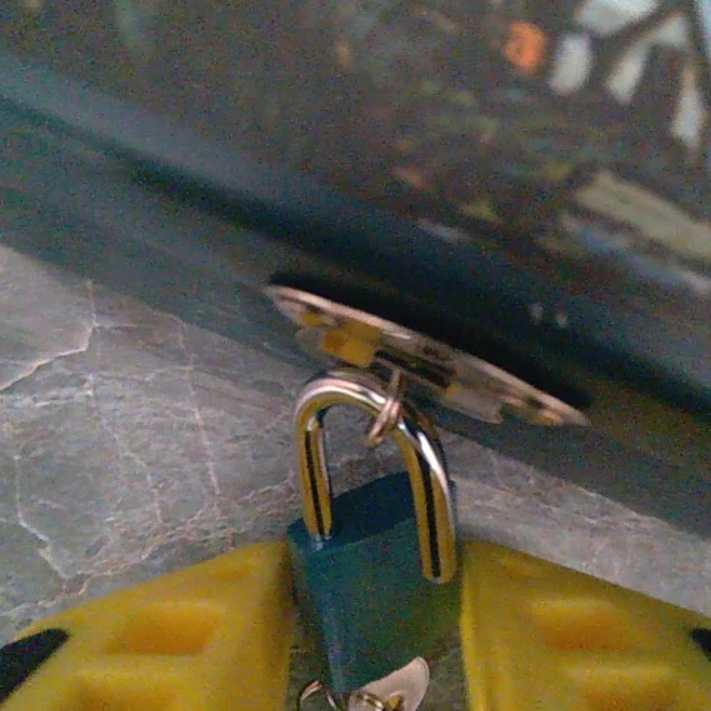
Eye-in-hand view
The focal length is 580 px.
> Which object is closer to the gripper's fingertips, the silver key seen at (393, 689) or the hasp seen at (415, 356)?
the silver key
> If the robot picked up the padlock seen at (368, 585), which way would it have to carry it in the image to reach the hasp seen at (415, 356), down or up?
up
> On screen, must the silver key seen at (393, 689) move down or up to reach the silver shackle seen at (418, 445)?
up
